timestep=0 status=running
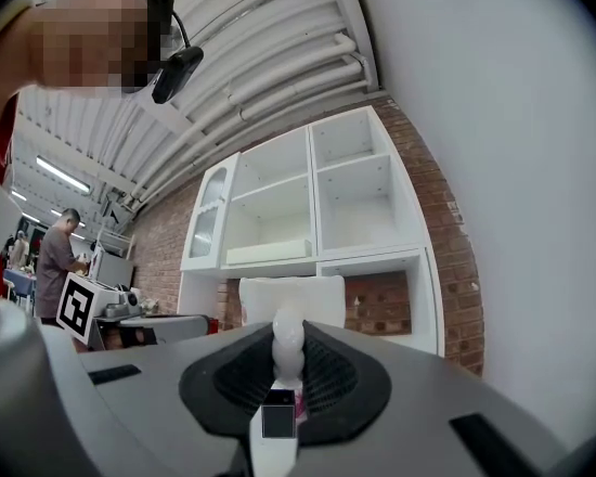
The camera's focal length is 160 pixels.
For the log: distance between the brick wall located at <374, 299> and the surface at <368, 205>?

roughly 40.8 cm

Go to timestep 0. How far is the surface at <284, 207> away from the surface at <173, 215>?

roughly 171.9 cm

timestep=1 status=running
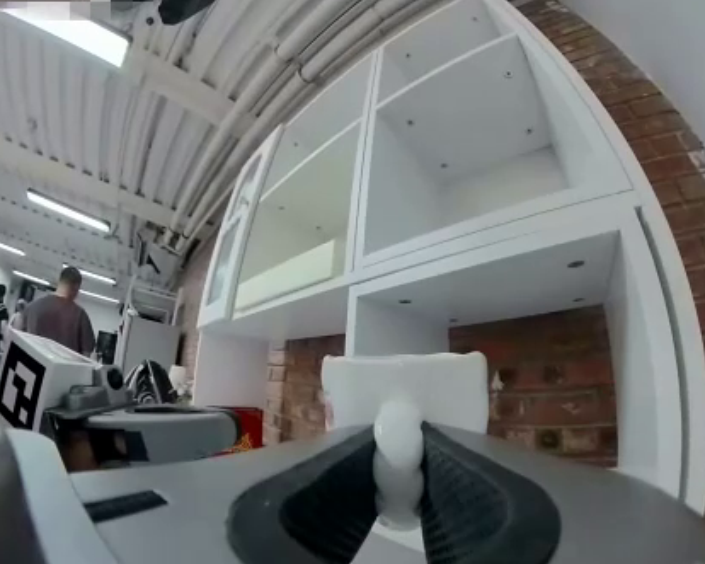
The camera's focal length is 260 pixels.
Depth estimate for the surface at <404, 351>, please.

roughly 33.1 cm

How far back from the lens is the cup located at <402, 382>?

roughly 11.8 cm

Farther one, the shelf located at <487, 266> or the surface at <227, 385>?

the surface at <227, 385>

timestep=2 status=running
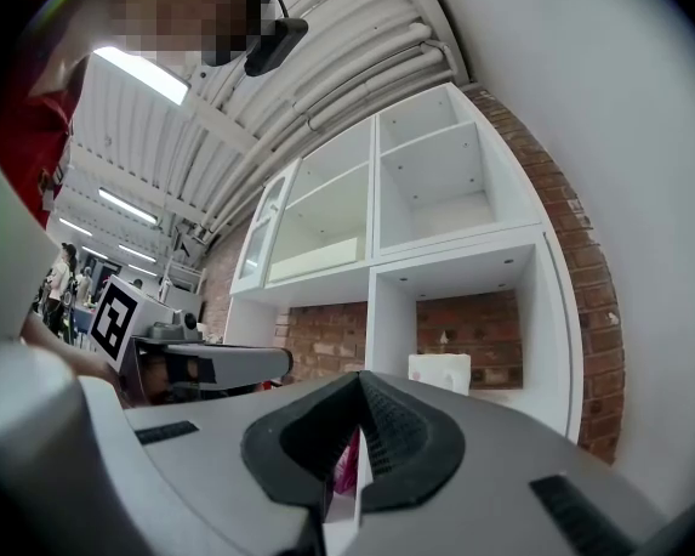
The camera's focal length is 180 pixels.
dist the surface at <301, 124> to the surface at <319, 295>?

roughly 141.5 cm

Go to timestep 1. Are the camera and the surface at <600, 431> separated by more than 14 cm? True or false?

true

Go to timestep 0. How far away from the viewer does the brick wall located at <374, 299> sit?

roughly 62.6 cm

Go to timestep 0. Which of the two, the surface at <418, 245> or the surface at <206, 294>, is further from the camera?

the surface at <206, 294>

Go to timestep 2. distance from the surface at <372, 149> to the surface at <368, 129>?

roughly 26.1 cm

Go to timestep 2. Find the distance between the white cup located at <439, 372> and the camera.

roughly 23.4 cm

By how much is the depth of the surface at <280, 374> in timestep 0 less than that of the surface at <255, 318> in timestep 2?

72.5 cm

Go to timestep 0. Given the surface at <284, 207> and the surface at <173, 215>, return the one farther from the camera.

the surface at <173, 215>

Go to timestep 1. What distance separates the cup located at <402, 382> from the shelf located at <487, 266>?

roughly 13.4 cm

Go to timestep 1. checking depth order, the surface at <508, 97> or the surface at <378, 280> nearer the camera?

the surface at <378, 280>

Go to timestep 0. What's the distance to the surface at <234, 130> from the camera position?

roughly 132.3 cm

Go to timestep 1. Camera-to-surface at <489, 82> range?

roughly 31.7 cm

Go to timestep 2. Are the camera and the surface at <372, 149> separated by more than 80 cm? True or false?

false

